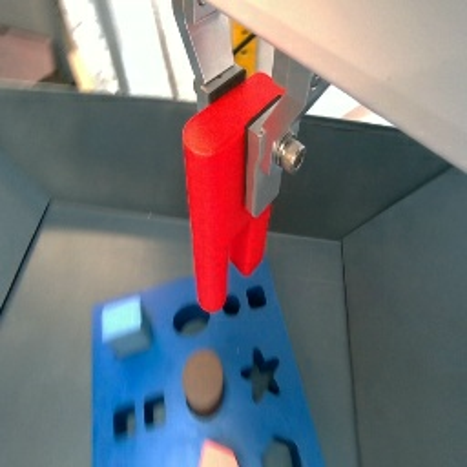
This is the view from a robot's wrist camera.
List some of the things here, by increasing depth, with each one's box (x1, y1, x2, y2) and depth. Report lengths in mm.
1. brown round peg: [182, 350, 224, 416], 274 mm
2. light blue cube: [102, 296, 151, 358], 293 mm
3. blue shape sorting board: [93, 263, 323, 467], 305 mm

